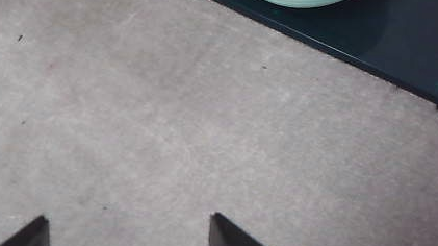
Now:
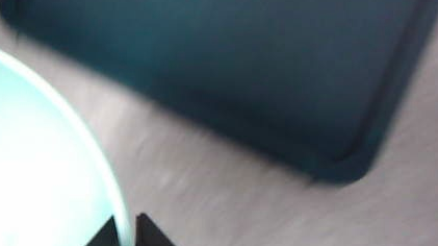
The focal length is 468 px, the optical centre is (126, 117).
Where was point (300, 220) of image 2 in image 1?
[426, 138]
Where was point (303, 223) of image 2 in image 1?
[429, 141]
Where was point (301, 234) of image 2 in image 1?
[426, 151]
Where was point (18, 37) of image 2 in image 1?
out of view
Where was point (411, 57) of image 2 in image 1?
out of view
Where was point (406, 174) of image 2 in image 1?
out of view
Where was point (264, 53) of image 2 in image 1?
out of view
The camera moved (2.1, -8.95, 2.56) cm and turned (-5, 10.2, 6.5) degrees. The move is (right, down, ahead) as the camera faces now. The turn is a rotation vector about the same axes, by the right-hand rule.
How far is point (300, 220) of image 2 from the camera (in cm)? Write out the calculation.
Match in image 1: (426, 138)
Lens distortion: small
With the camera's turn undone = (426, 138) rotated by (5, -10.2, -6.5) degrees = (318, 70)
Parallax in y = 70 - 220 = -150 px
Pixels from centre = 70 - 117 = -47 px
Depth = (focal length × move down - pixels from centre × move ahead) / parallax = (468 × (-8.95) - (-47) × 2.56) / (-150) = (-4188.6 - (-120.32)) / (-150) = -4068.28 / (-150) = 27.1 cm
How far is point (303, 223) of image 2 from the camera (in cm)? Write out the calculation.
Match in image 1: (429, 141)
Lens distortion: small
With the camera's turn undone = (429, 141) rotated by (5, -10.2, -6.5) degrees = (321, 73)
Parallax in y = 73 - 223 = -150 px
Pixels from centre = 73 - 117 = -44 px
Depth = (focal length × move down - pixels from centre × move ahead) / parallax = (468 × (-8.95) - (-44) × 2.56) / (-150) = (-4188.6 - (-112.64)) / (-150) = -4075.96 / (-150) = 27.2 cm
